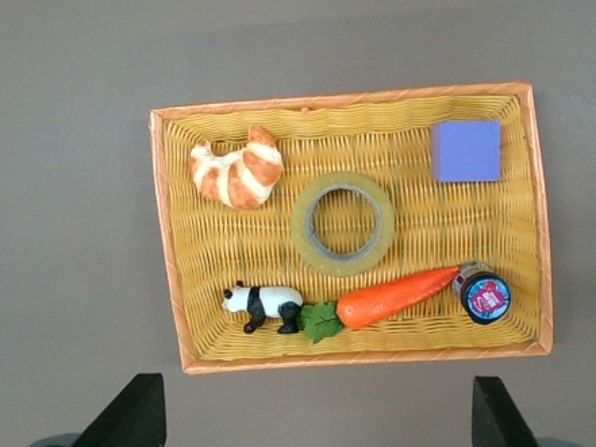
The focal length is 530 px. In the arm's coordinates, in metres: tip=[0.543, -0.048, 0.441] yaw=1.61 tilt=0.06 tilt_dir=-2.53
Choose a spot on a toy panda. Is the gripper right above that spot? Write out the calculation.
Toy panda: at (261, 301)
Spot straight below the gripper: (355, 248)
Gap right in the image ≈ -0.105 m
Gap up in the image ≈ -0.055 m
Image right, in the arm's axes = (cos(yaw), sin(yaw)) = (cos(1.61), sin(1.61)) = (-0.039, 0.999)
Image up, in the arm's axes = (-sin(yaw), cos(yaw)) = (-0.999, -0.039)
Move = gap right × image right + gap up × image up = -0.105 × (-0.039, 0.999) + (-0.055) × (-0.999, -0.039) = (0.059, -0.103) m
New position = tip + move = (0.543, -0.048) + (0.059, -0.103) = (0.602, -0.151) m
Length of the move = √(0.059² + (-0.103)²) = 0.119 m
Lined up (within 0.02 m)? 0.119 ≥ 0.02, so no
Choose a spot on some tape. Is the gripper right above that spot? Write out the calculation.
Tape: at (339, 265)
Spot straight below the gripper: (355, 248)
Gap right in the image ≈ -0.016 m
Gap up in the image ≈ -0.012 m
Image right, in the arm's axes = (cos(yaw), sin(yaw)) = (cos(1.61), sin(1.61)) = (-0.039, 0.999)
Image up, in the arm's axes = (-sin(yaw), cos(yaw)) = (-0.999, -0.039)
Move = gap right × image right + gap up × image up = -0.016 × (-0.039, 0.999) + (-0.012) × (-0.999, -0.039) = (0.013, -0.016) m
New position = tip + move = (0.543, -0.048) + (0.013, -0.016) = (0.556, -0.064) m
Length of the move = √(0.013² + (-0.016)²) = 0.021 m
Lined up (within 0.02 m)? 0.021 ≥ 0.02, so no
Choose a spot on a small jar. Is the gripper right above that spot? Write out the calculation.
Small jar: at (480, 291)
Spot straight below the gripper: (355, 248)
Gap right in the image ≈ 0.124 m
Gap up in the image ≈ -0.034 m
Image right, in the arm's axes = (cos(yaw), sin(yaw)) = (cos(1.61), sin(1.61)) = (-0.039, 0.999)
Image up, in the arm's axes = (-sin(yaw), cos(yaw)) = (-0.999, -0.039)
Move = gap right × image right + gap up × image up = 0.124 × (-0.039, 0.999) + (-0.034) × (-0.999, -0.039) = (0.029, 0.125) m
New position = tip + move = (0.543, -0.048) + (0.029, 0.125) = (0.572, 0.077) m
Length of the move = √(0.029² + 0.125²) = 0.128 m
Lined up (within 0.02 m)? 0.128 ≥ 0.02, so no
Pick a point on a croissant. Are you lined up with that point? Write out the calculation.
Croissant: at (241, 177)
Spot straight below the gripper: (355, 248)
Gap right in the image ≈ -0.119 m
Gap up in the image ≈ 0.084 m
Image right, in the arm's axes = (cos(yaw), sin(yaw)) = (cos(1.61), sin(1.61)) = (-0.039, 0.999)
Image up, in the arm's axes = (-sin(yaw), cos(yaw)) = (-0.999, -0.039)
Move = gap right × image right + gap up × image up = -0.119 × (-0.039, 0.999) + 0.084 × (-0.999, -0.039) = (-0.079, -0.122) m
New position = tip + move = (0.543, -0.048) + (-0.079, -0.122) = (0.464, -0.170) m
Length of the move = √((-0.079)² + (-0.122)²) = 0.145 m
Lined up (within 0.02 m)? 0.145 ≥ 0.02, so no
